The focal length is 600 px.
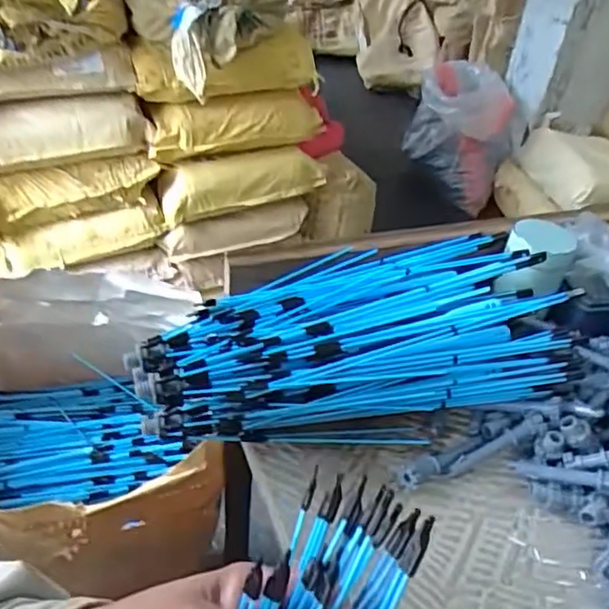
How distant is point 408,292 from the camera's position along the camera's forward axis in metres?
0.514

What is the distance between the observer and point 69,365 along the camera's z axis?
81.6cm

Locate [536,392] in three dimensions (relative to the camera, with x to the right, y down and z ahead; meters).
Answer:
(0.203, 0.077, 0.524)

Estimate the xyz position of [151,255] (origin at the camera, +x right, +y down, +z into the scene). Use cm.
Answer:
(-37.7, -12.0, 148.0)

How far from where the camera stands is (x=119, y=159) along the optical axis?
1356 millimetres

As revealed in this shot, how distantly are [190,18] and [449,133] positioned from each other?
1306mm

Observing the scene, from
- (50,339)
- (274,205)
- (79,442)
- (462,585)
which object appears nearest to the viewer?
(462,585)

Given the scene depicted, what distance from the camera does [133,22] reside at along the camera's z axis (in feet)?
3.945

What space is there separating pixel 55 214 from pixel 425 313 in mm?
1108

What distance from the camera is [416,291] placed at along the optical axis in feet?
1.684

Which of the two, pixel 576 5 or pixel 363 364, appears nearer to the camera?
pixel 363 364

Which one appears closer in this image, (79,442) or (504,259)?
(504,259)

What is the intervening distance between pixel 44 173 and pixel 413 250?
3.372 ft

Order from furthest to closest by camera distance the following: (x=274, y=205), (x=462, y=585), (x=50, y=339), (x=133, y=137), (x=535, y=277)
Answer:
1. (x=274, y=205)
2. (x=133, y=137)
3. (x=50, y=339)
4. (x=535, y=277)
5. (x=462, y=585)

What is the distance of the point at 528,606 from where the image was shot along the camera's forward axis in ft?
1.364

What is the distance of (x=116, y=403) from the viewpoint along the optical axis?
0.804 metres

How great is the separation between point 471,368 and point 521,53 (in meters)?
2.210

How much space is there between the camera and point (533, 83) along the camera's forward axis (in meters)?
2.292

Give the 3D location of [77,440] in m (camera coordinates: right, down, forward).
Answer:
(-0.267, 0.160, 0.703)

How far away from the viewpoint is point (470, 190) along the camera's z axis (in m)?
2.376

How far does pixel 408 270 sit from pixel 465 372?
10.8 cm

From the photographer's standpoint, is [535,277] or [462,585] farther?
[535,277]

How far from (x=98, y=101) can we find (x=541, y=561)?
3.988ft
